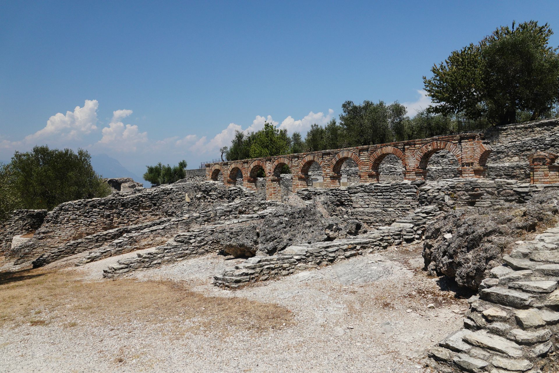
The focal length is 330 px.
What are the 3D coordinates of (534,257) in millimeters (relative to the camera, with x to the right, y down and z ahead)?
(3787, 1049, 4859)

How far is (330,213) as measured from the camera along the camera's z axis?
46.8 feet

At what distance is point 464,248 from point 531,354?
298 cm

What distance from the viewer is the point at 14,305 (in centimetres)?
827

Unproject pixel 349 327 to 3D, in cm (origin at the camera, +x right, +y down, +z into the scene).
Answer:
(118, 236, 550)

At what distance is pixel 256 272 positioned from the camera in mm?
8453

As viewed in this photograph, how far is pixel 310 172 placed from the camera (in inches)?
1501

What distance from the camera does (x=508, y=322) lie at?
4.07 metres

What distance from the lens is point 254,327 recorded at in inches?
227

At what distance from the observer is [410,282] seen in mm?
7098

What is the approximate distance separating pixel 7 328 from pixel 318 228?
844 cm

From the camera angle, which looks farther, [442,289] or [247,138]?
[247,138]

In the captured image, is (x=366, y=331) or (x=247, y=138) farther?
(x=247, y=138)

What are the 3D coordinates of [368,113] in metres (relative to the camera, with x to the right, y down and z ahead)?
(11.11, -9.11, 41.00)

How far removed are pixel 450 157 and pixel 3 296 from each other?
1152 inches

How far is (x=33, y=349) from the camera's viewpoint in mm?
5762

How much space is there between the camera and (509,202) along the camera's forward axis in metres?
9.92

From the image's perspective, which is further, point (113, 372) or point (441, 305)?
point (441, 305)

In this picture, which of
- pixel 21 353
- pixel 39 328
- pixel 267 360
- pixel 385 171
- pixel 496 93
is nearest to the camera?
pixel 267 360

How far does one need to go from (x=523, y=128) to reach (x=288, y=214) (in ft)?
65.5

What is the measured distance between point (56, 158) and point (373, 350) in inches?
1282

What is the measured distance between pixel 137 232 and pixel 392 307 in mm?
11972

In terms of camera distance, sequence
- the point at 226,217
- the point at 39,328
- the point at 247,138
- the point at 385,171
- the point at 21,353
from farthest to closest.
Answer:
the point at 247,138 > the point at 385,171 > the point at 226,217 > the point at 39,328 > the point at 21,353
